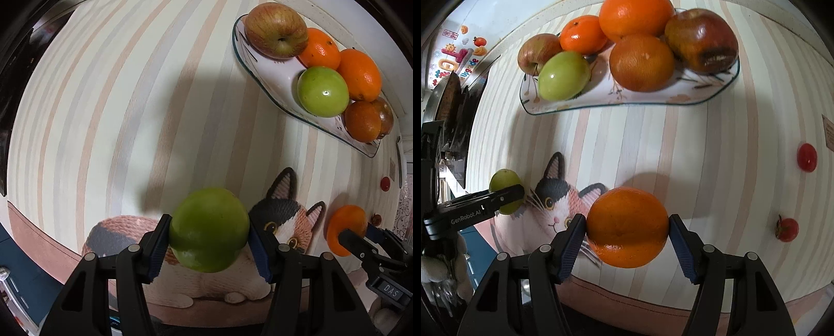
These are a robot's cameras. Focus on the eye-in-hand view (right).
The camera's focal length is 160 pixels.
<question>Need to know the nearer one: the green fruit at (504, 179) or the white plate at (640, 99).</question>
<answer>the white plate</answer>
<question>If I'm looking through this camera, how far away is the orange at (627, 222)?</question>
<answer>0.096 metres</answer>
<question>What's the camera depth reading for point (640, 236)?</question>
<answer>0.095 metres</answer>
